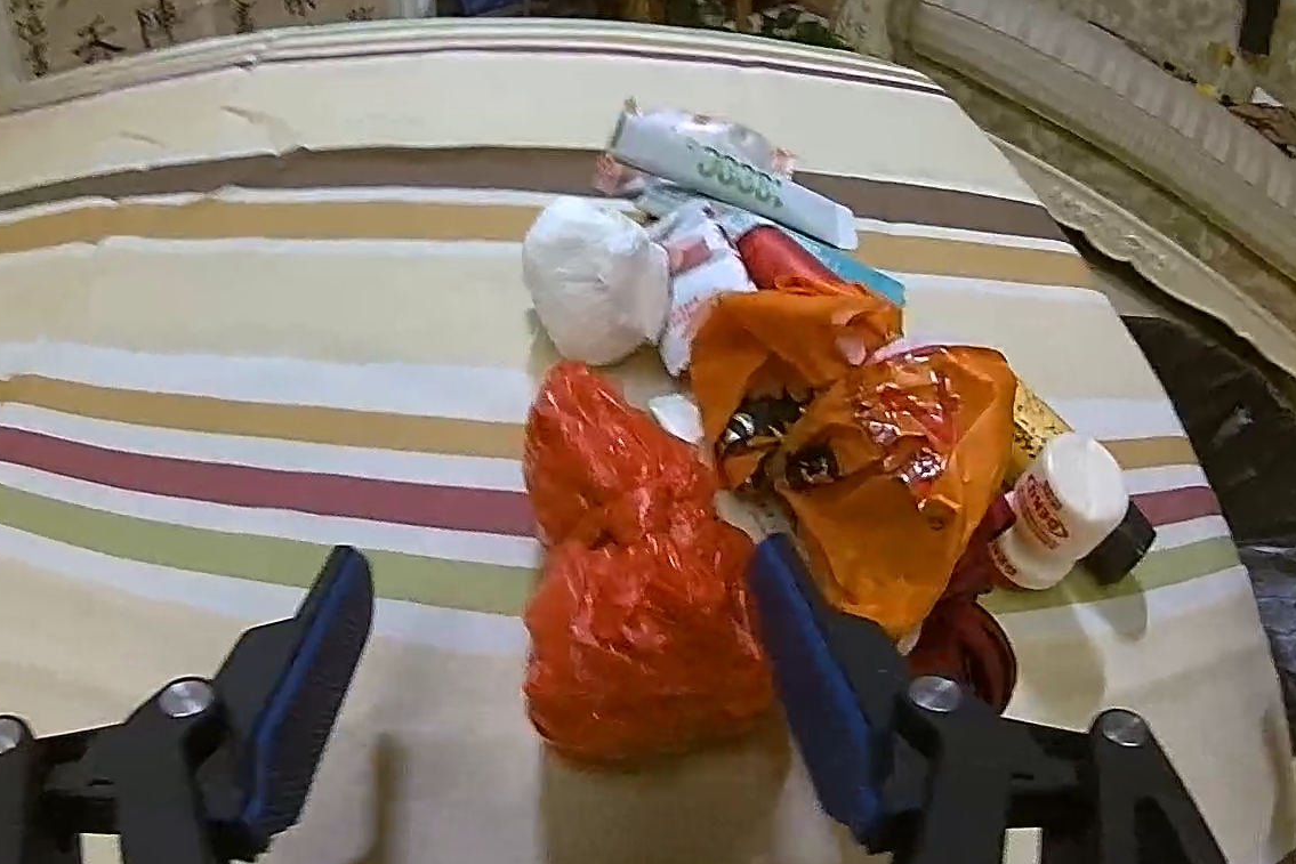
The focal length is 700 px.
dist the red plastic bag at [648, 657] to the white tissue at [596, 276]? 10.1 centimetres
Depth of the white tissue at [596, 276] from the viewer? 17.3 centimetres
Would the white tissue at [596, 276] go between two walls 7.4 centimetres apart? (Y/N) Y
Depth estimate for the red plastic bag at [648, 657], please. 9.7 centimetres
